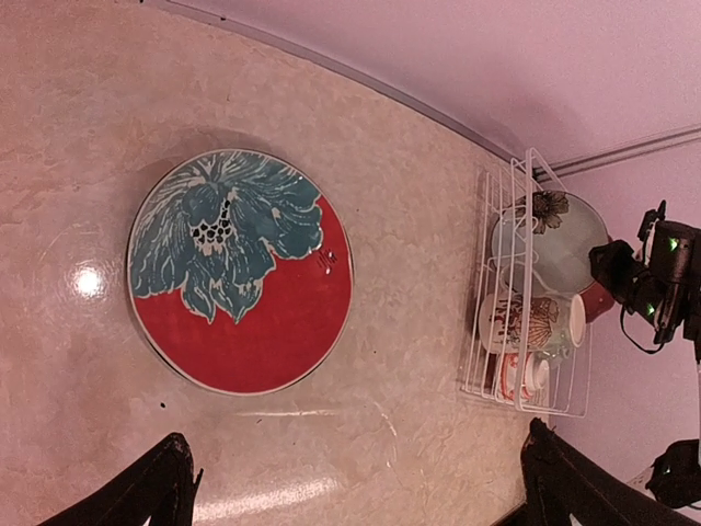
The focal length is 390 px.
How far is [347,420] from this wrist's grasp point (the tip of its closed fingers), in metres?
0.333

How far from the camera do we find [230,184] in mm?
330

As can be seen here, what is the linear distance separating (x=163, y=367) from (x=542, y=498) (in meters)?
0.300

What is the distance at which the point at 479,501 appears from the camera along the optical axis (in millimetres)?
542

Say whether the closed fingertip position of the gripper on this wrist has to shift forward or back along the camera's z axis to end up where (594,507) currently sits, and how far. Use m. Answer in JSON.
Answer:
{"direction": "back", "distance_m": 0.038}

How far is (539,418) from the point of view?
70.3cm

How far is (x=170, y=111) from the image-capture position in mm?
323

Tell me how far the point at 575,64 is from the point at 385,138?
32.4 cm

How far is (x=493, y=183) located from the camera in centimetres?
68.2

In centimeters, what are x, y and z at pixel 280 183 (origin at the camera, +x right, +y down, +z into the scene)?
(-6.7, -7.6, 35.9)

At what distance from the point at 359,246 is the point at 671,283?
376 mm

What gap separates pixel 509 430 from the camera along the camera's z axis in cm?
61.8

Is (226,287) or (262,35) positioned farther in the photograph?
(262,35)

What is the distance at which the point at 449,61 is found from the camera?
0.498 m

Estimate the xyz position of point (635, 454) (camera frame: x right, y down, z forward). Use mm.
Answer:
(616, 413, 609)

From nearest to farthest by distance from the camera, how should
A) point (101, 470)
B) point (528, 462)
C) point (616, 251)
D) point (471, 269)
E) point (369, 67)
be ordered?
point (528, 462) → point (101, 470) → point (616, 251) → point (369, 67) → point (471, 269)

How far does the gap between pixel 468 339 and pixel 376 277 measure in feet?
0.671

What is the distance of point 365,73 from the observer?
0.519 meters

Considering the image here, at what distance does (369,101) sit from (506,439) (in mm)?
606

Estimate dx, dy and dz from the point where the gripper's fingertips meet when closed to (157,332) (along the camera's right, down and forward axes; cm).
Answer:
(-14.8, 0.1, 17.0)

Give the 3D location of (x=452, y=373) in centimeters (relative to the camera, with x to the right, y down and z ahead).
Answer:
(14.5, 15.7, 53.0)

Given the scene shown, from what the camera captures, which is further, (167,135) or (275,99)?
(275,99)

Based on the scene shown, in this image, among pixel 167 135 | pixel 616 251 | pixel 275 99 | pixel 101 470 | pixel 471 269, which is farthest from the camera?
pixel 471 269

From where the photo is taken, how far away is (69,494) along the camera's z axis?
0.712ft

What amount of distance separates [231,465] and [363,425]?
161mm

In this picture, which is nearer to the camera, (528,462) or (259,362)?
(528,462)

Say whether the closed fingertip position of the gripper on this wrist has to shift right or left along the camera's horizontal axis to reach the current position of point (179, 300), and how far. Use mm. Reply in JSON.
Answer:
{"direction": "left", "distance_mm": 140}
